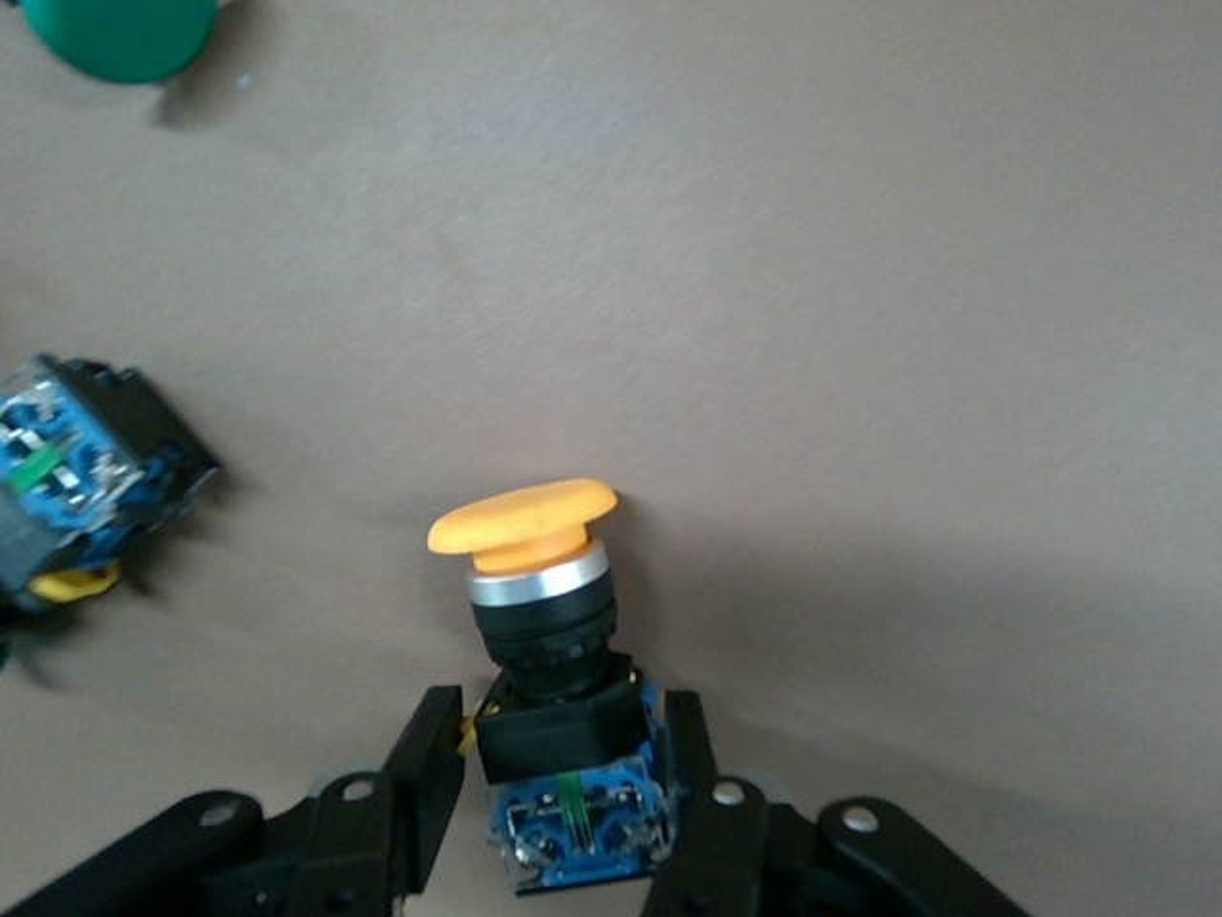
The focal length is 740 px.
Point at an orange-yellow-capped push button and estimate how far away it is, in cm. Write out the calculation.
Pixel: (524, 530)
Opposite edges: (438, 552), (610, 509)
Span in pixels = √((610 − 438)² + (552 − 509)²) = 177 px
Physical span ≈ 3.5 cm
Distance = focal length × physical span / span in pixels = 740 × 3.5 / 177 = 14.6 cm
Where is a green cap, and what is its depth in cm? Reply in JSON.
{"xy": [117, 39], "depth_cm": 15.1}
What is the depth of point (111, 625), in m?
0.18
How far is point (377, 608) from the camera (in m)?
0.17
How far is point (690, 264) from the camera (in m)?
0.16
